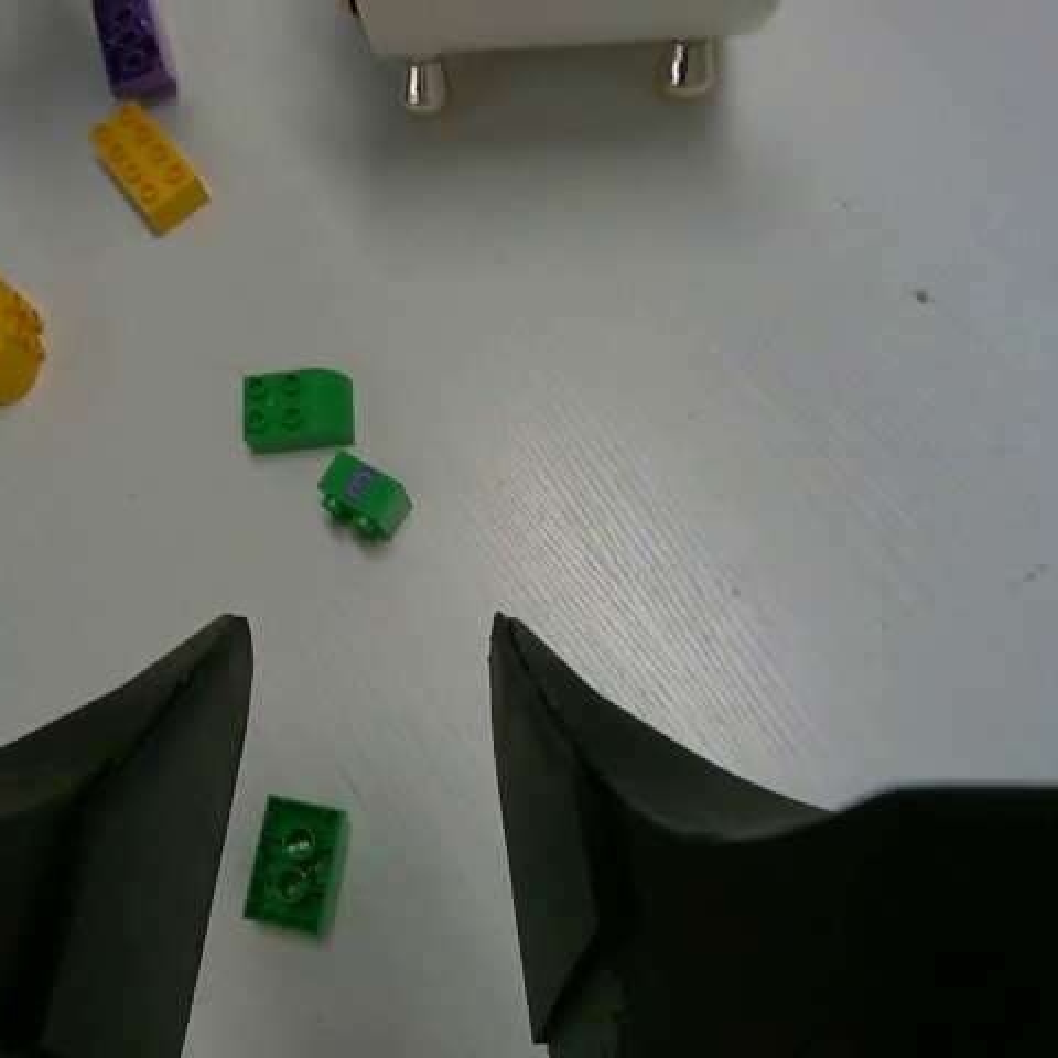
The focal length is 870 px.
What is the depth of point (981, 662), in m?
0.335
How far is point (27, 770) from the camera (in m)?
0.081
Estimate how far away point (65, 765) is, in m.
0.083
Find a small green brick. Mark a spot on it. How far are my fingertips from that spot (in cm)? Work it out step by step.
Where the fingertips would meet: pixel (369, 638), depth ≈ 14.9 cm
Small green brick: pixel (296, 408), depth ≈ 38.2 cm
Forward = object depth - fingertip depth = 38.2 - 14.9 = 23.3 cm
Right of the fingertips ≈ -4.2 cm
Down from the fingertips ≈ -7.5 cm
Total distance = √(forward² + right² + down²) = √(23.3² + (-4.2)² + (-7.5)²) = 24.8 cm
